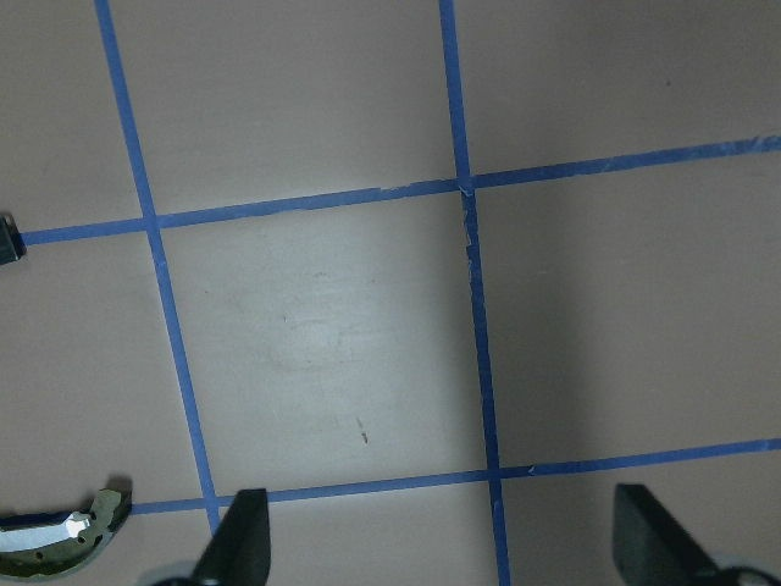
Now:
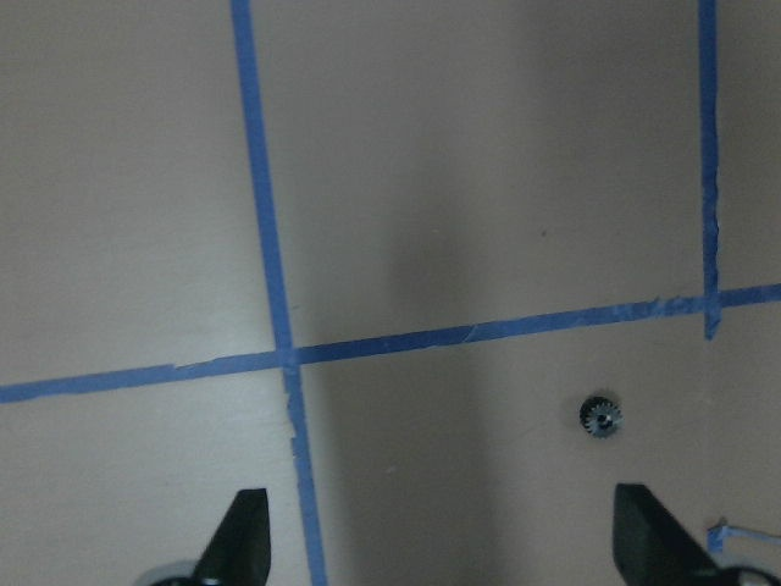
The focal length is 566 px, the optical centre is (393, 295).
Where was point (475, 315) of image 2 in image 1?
[612, 150]
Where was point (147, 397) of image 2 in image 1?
[359, 213]
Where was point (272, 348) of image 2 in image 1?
[454, 176]
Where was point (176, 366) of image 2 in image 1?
[382, 189]
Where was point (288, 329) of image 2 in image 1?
[467, 160]
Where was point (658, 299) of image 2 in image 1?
[757, 138]
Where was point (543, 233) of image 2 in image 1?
[669, 84]
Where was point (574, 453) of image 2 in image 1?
[682, 262]
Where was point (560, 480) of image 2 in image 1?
[670, 284]
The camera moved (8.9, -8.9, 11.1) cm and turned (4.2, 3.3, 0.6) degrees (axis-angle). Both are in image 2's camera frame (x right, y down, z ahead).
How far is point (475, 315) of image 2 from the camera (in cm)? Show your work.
Match in image 1: (612, 150)
Lens distortion: small
With the camera's turn undone = (612, 150) rotated by (-4.2, -3.3, -0.6) degrees = (571, 194)
Parallax in y = 194 − 315 = -121 px
Pixels from centre = 194 − 295 = -101 px
Depth = (focal length × move down − pixels from centre × move ahead) ÷ parallax = (566 × (-8.9) − (-101) × 11.1) ÷ (-121) = (-5037.4 − (-1121.1)) ÷ (-121) = -3916.3 ÷ (-121) = 32.4 cm
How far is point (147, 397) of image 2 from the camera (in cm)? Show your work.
Match in image 1: (359, 213)
Lens distortion: small
With the camera's turn undone = (359, 213) rotated by (-4.2, -3.3, -0.6) degrees = (326, 255)
Parallax in x = 326 − 147 = 179 px
Pixels from centre = 326 − 393 = -67 px
Depth = (focal length × move right − pixels from centre × move ahead) ÷ parallax = (566 × 8.9 − (-67) × 11.1) ÷ 179 = (5037.4 − (-743.7)) ÷ 179 = 5781.1 ÷ 179 = 32.3 cm
